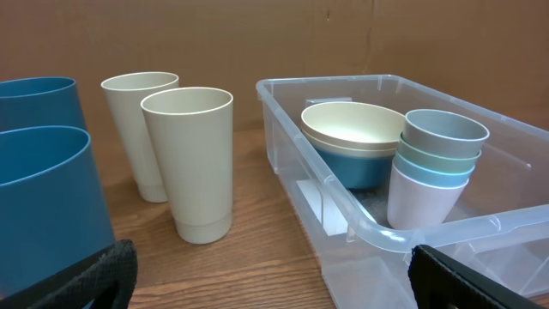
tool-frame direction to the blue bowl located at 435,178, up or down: down
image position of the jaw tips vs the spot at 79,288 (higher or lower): higher
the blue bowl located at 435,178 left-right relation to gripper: right
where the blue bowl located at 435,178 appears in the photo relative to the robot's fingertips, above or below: above
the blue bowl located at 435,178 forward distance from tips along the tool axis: 16.7 cm
